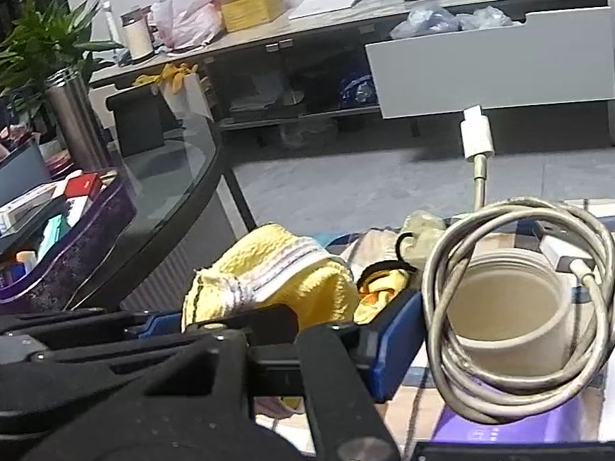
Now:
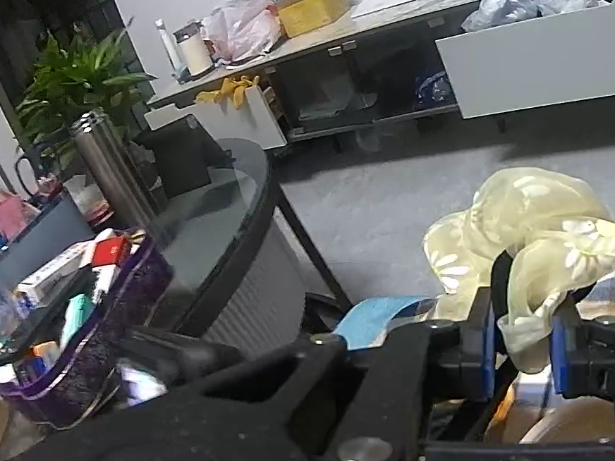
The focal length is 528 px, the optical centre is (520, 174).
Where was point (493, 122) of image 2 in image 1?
[408, 125]
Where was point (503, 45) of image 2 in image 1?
[426, 53]
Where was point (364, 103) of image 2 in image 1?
[292, 99]
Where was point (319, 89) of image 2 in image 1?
[250, 83]
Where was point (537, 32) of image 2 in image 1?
[457, 44]
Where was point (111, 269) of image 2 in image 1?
[84, 200]
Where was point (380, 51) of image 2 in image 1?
[312, 52]
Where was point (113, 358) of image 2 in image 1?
[82, 274]
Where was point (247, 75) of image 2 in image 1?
[187, 62]
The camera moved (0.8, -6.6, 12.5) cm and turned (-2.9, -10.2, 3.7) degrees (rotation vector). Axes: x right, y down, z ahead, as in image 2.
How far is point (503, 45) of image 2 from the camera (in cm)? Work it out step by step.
In image 1: (426, 53)
Lens distortion: small
With the camera's turn undone = (426, 53) rotated by (2.9, 10.2, -3.7) degrees = (512, 30)
Parallax in y = 30 - 45 = -15 px
Pixels from centre = 30 - 174 = -144 px
Depth = (focal length * move down - pixels from centre * move ahead) / parallax = (528 * (-6.6) - (-144) * 12.5) / (-15) = (-3484.8 - (-1800)) / (-15) = -1684.8 / (-15) = 112.3 cm
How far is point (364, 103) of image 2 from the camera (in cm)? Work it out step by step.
In image 1: (292, 99)
Lens distortion: too large to triangulate
Estimated depth ~ 143.3 cm
